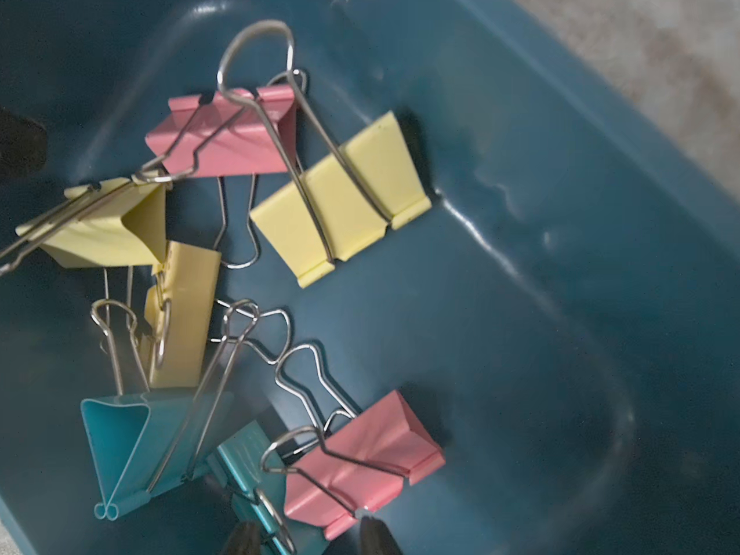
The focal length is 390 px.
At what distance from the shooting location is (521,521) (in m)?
0.133

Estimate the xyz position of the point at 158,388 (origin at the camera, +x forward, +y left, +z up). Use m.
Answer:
(0.128, 0.077, -0.037)

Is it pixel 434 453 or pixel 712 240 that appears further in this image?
pixel 434 453

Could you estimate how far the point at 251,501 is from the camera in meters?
0.129

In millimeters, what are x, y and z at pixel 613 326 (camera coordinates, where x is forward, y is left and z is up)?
(119, -65, -13)

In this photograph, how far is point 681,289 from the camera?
0.085 meters

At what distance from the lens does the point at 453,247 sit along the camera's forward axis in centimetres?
13.7

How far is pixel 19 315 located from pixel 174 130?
0.087 m

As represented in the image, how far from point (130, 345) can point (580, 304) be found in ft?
0.533

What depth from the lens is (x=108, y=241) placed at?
13.3 cm

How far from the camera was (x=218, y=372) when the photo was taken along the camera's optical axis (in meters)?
0.147

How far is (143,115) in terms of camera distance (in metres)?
0.152

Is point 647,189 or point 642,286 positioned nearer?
point 647,189

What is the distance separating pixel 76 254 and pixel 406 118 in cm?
13.1

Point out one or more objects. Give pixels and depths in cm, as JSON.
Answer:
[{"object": "binder clips", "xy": [184, 307], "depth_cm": 13.5}, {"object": "pink clip", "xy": [362, 464], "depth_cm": 11.9}, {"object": "teal clip", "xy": [292, 554], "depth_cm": 12.4}]

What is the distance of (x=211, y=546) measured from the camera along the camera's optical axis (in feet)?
0.403

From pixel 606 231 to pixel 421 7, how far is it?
5.7 cm
